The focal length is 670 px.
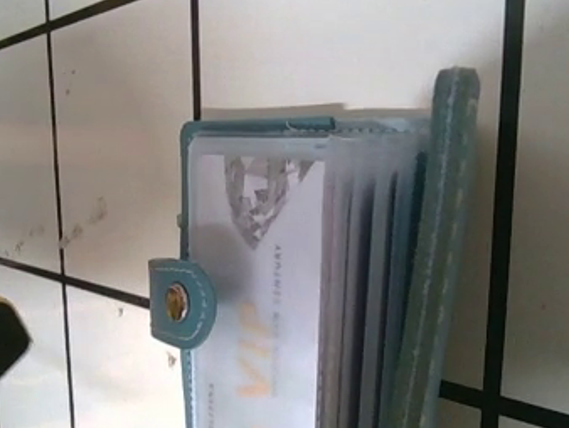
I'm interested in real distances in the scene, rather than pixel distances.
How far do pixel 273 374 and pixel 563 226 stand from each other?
7.5 cm

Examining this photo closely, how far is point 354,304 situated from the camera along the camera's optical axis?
131 millimetres

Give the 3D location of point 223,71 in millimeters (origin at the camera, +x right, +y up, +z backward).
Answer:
(-17, 39, -189)

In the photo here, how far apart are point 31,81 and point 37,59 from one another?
0.011 m

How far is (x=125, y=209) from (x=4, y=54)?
0.121 metres

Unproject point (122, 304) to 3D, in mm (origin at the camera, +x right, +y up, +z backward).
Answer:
(-59, -33, -241)

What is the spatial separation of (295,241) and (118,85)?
115 mm

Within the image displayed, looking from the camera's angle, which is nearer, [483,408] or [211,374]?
[483,408]

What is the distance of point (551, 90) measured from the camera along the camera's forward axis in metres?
0.120

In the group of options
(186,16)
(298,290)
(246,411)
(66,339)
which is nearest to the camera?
(298,290)

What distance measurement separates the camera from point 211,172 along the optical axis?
6.77 inches

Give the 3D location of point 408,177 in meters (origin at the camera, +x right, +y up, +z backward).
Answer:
(0.023, 0.007, -0.128)

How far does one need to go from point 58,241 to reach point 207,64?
0.124 metres

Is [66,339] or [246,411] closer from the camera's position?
[246,411]

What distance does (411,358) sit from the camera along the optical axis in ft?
0.313

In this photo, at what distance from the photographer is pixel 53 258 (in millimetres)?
285

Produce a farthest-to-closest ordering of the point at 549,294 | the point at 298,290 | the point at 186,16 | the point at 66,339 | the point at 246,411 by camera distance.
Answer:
the point at 66,339
the point at 186,16
the point at 246,411
the point at 298,290
the point at 549,294

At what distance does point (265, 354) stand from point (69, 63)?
0.505 feet

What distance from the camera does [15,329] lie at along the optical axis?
0.180 meters

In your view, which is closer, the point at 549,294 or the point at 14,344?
the point at 549,294

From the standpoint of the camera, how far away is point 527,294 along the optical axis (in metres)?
0.123

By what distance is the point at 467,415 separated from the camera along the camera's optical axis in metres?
0.134

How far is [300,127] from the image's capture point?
0.166 meters
